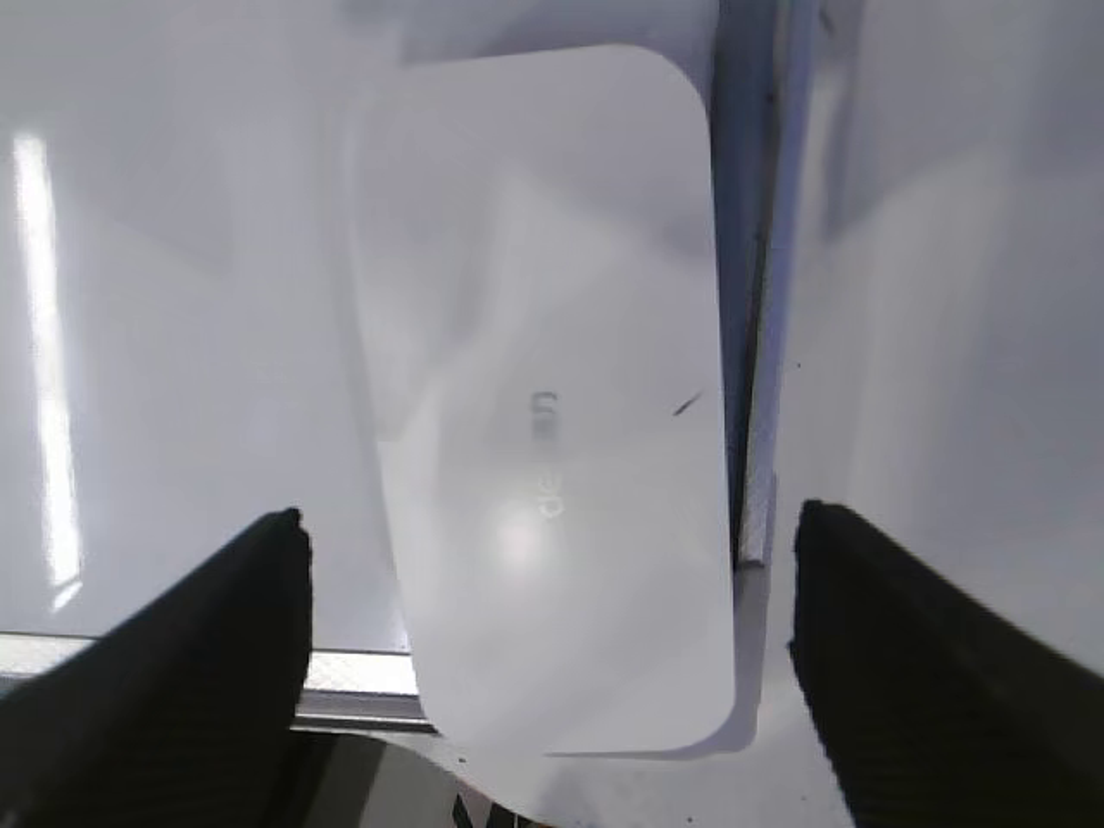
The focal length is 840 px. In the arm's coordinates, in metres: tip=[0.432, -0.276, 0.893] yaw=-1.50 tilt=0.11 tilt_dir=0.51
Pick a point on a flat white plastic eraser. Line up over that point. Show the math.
Flat white plastic eraser: at (544, 397)
Spot straight below the gripper: (554, 455)
Error right in the image ≈ -0.002 m
Error up in the image ≈ 0.011 m
Image right, in the arm's axes = (cos(yaw), sin(yaw)) = (cos(-1.50), sin(-1.50)) = (0.071, -0.997)
Image up, in the arm's axes = (-sin(yaw), cos(yaw)) = (0.997, 0.071)
Move = error right × image right + error up × image up = -0.002 × (0.071, -0.997) + 0.011 × (0.997, 0.071) = (0.011, 0.003) m
Goal = tip + move = (0.432, -0.276) + (0.011, 0.003) = (0.443, -0.273) m
Length of the move = √(0.011² + 0.003²) = 0.011 m
Already lined up (within 0.02 m)? 0.011 < 0.02, so yes
